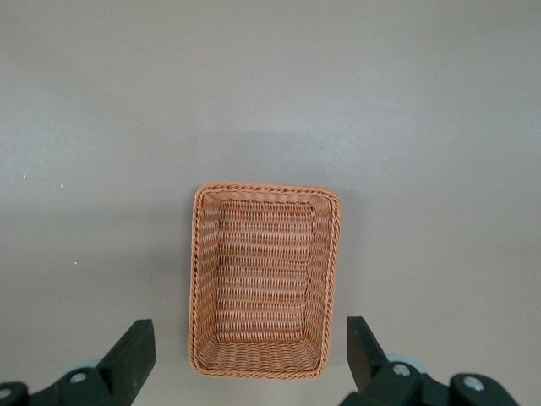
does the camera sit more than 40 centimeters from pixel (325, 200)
yes
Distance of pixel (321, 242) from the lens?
56.8 centimeters or so.
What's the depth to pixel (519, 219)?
About 60.0 centimeters.
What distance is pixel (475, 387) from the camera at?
The depth is 9.2 centimeters.
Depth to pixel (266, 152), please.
58.2 centimeters, roughly.
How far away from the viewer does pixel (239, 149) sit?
Around 58.0 centimeters.
